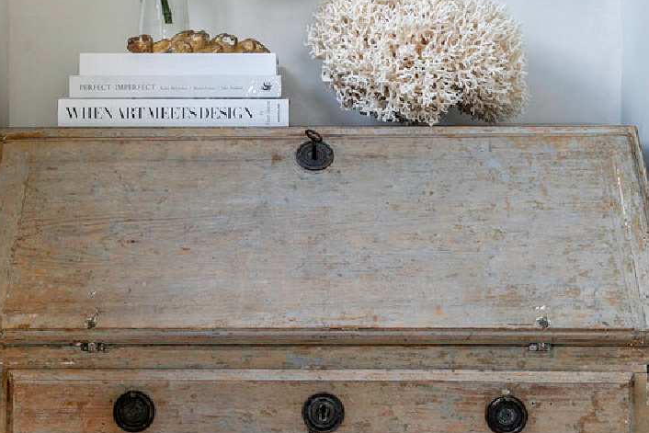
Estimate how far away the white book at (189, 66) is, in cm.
180.7
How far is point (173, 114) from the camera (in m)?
1.796
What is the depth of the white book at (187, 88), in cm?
180.1
